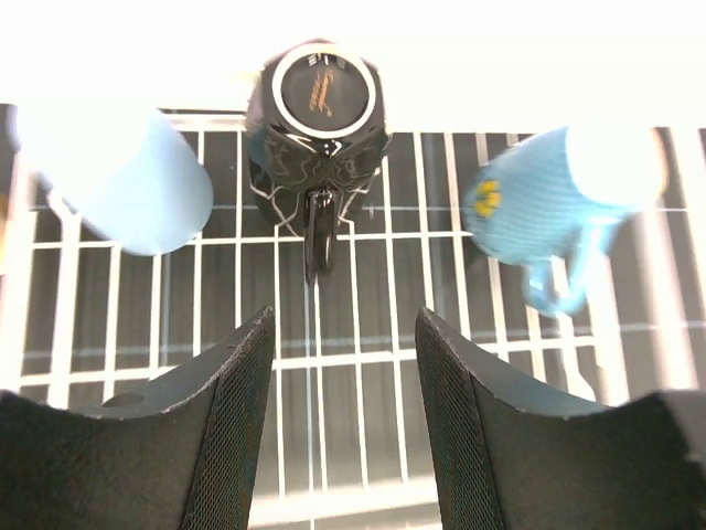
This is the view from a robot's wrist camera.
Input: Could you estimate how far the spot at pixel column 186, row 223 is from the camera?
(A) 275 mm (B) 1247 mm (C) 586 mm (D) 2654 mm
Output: (A) 275 mm
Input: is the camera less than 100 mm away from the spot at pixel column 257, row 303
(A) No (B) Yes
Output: (A) No
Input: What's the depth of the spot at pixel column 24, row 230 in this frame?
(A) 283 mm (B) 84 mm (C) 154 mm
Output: (A) 283 mm
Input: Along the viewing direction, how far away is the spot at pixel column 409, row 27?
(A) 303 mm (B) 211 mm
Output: (A) 303 mm
